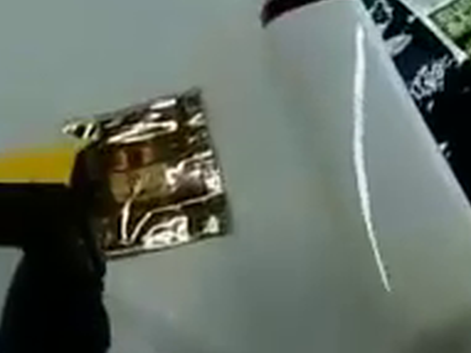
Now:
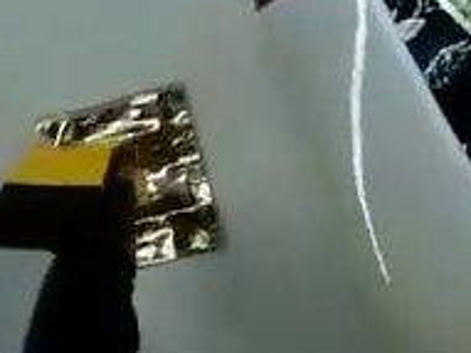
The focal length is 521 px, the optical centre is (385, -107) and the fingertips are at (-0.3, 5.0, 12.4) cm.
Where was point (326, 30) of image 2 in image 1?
[322, 43]
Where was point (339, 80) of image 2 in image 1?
[335, 87]
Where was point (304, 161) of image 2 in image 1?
[302, 158]
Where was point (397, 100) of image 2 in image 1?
[383, 106]
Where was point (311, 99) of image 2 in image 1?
[310, 104]
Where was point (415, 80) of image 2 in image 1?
[398, 89]
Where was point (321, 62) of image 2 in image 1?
[320, 73]
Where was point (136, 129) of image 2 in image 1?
[156, 130]
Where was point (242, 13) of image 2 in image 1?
[249, 29]
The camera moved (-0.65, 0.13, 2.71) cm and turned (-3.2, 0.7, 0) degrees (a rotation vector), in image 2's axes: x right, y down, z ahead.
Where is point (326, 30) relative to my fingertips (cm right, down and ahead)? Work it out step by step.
Match in image 1: (322, 43)
Lens distortion: small
Without the rotation = (322, 43) rotated by (3.2, -0.7, 0) degrees = (316, 12)
Disparity in y = 12 − 30 = -18 px
Pixels from centre = 12 − (-107) = 119 px
Depth = (focal length × move down − pixels from centre × move ahead) / disparity = (521 × 0.13 − 119 × 2.71) / (-18) = (67.73 − 322.49) / (-18) = -254.76 / (-18) = 14.2 cm
Right of the camera = (x − centre x) × depth / focal length = (326 − 385) × 14.2 / 521 = -1.6 cm
Down from the camera = (y − centre y) × depth / focal length = (30 − (-107)) × 14.2 / 521 = 3.7 cm
Offset = (right, down, depth) − fingertips = (-1.6, 3.7, 14.2) − (-0.3, 5.0, 12.4) = (-1.3, -1.3, 1.8) cm
Would the fingertips close on that exact spot? no
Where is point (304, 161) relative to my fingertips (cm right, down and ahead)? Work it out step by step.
Match in image 1: (302, 158)
Lens distortion: large, but it mostly cancels out here
Without the rotation = (302, 158) rotated by (3.2, -0.7, 0) degrees = (298, 123)
Disparity in y = 123 − 161 = -38 px
Pixels from centre = 123 − (-107) = 230 px
Depth = (focal length × move down − pixels from centre × move ahead) / disparity = (521 × 0.13 − 230 × 2.71) / (-38) = (67.73 − 623.3) / (-38) = -555.57 / (-38) = 14.6 cm
Right of the camera ≈ -2.5 cm
Down from the camera ≈ 8.4 cm
Offset = (right, down, depth) − fingertips = (-2.5, 8.4, 14.6) − (-0.3, 5.0, 12.4) = (-2.2, 3.4, 2.2) cm
Would the fingertips close on that exact spot? no
